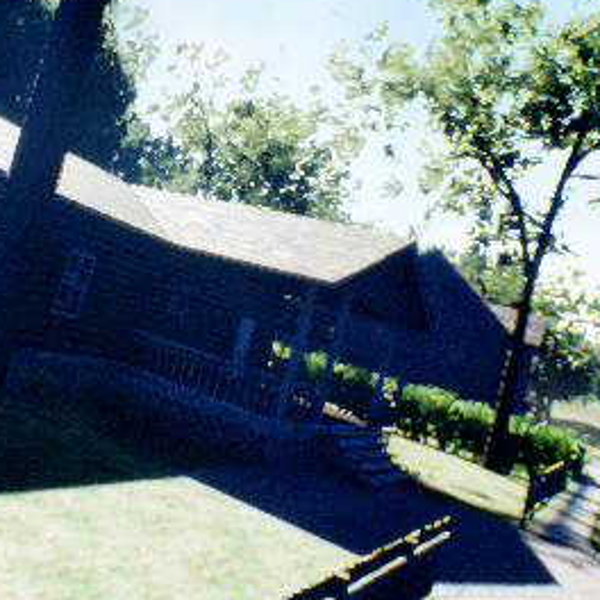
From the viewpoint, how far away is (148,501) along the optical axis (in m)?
11.7

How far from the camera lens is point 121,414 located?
18265mm

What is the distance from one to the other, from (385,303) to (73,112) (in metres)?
15.9

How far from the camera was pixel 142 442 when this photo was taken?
626 inches

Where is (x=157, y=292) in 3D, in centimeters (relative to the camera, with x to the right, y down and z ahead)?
(-414, -26, 2063)

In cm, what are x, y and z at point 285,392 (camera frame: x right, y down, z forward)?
(-50, 201, 1755)

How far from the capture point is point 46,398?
668 inches

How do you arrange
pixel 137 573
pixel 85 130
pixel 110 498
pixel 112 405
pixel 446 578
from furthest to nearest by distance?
1. pixel 85 130
2. pixel 112 405
3. pixel 446 578
4. pixel 110 498
5. pixel 137 573

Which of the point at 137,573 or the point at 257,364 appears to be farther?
the point at 257,364

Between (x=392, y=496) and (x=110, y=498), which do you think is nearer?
(x=110, y=498)

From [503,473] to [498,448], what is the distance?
133cm

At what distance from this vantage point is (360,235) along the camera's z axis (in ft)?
72.1

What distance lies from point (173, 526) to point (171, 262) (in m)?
11.0

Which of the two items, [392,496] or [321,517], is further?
[392,496]

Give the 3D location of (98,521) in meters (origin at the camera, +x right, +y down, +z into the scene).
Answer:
(-2.75, 2.91, 9.93)

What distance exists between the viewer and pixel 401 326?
27.3 meters

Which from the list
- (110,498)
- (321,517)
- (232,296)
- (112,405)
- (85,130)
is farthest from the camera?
(85,130)

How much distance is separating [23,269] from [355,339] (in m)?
45.6

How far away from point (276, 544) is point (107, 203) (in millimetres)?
9102

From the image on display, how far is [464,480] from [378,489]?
9.03 m

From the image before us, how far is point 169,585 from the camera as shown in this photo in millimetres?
8732

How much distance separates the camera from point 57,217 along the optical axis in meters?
16.0

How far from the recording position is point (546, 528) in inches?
890
